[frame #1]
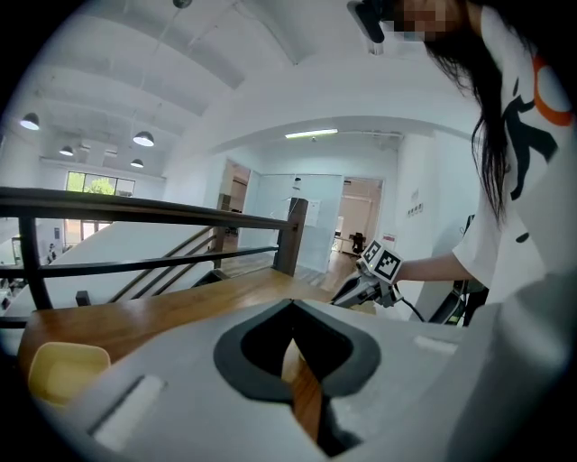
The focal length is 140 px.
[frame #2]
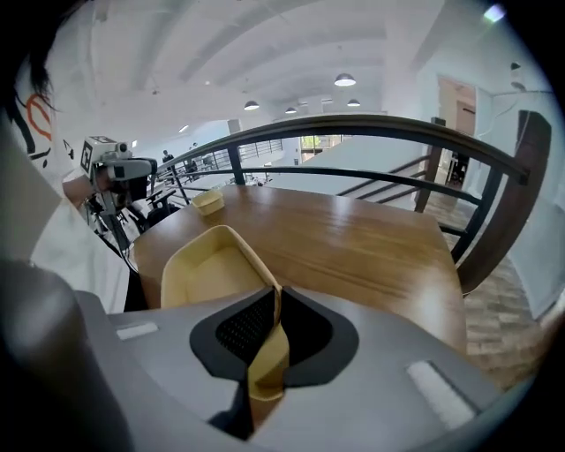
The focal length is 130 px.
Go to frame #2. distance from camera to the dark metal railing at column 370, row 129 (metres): 0.39
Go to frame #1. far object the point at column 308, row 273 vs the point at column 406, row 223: point at column 308, row 273
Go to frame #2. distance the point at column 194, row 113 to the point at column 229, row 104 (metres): 1.36
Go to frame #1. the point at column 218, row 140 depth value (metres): 2.08
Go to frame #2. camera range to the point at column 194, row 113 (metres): 3.44
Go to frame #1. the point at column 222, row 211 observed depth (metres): 0.65
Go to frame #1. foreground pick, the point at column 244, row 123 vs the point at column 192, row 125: point at column 244, row 123
